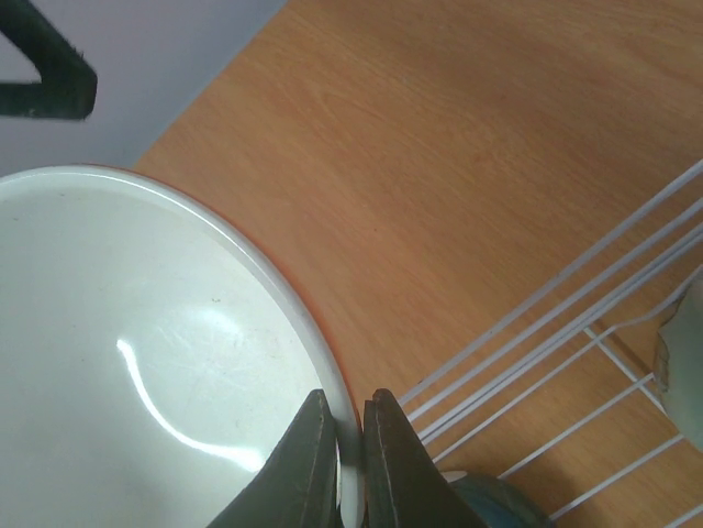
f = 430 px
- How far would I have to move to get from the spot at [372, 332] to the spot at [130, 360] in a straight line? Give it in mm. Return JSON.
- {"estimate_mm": 217}
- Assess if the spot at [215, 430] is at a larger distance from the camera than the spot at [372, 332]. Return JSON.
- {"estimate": false}
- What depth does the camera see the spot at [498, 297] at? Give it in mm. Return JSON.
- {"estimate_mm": 303}
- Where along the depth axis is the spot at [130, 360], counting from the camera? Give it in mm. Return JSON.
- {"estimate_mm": 132}
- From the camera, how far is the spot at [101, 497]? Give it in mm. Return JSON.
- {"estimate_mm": 128}
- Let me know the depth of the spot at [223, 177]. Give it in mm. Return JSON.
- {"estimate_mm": 443}
